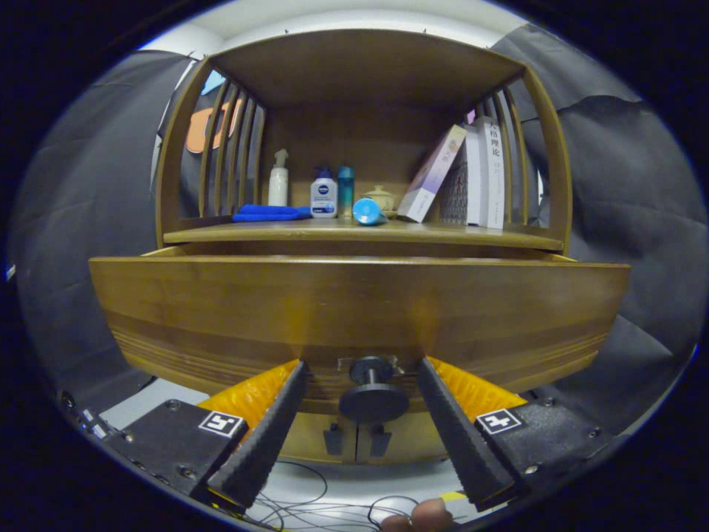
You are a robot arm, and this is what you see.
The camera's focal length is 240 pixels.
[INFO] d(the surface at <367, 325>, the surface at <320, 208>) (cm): 44.9
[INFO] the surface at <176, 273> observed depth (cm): 13.0
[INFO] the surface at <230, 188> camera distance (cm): 41.8
